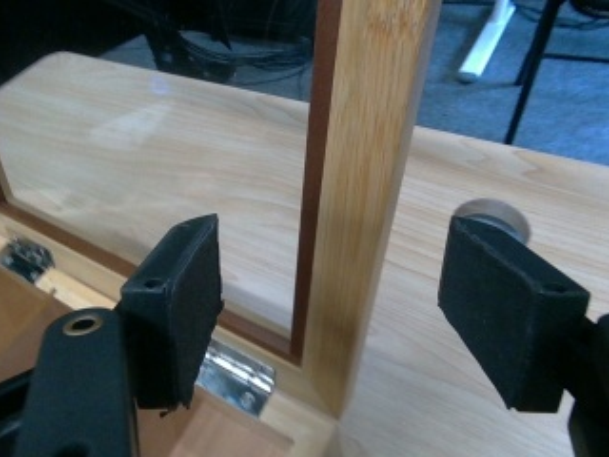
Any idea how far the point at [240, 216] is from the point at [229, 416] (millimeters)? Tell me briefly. Close to 151 mm.
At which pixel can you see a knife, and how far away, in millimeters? I don't see any knife in this image.
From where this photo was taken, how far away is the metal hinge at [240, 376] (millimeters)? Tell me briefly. It's roughly 165 mm from the lens.
